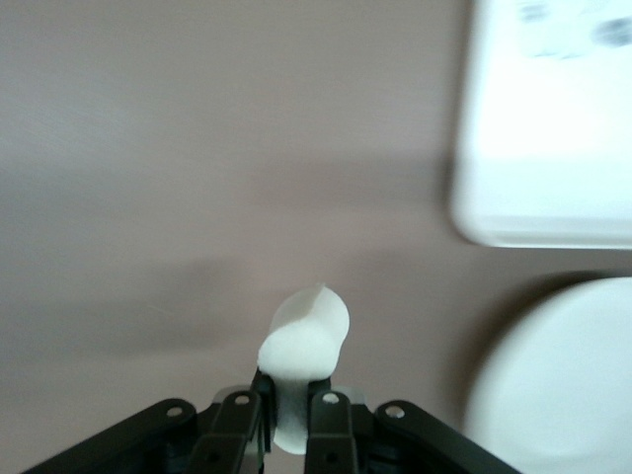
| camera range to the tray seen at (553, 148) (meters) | 0.26 |
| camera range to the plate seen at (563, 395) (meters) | 0.30 |
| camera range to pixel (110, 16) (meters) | 0.20 |
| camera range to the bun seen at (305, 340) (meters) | 0.13 |
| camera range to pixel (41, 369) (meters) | 0.24 |
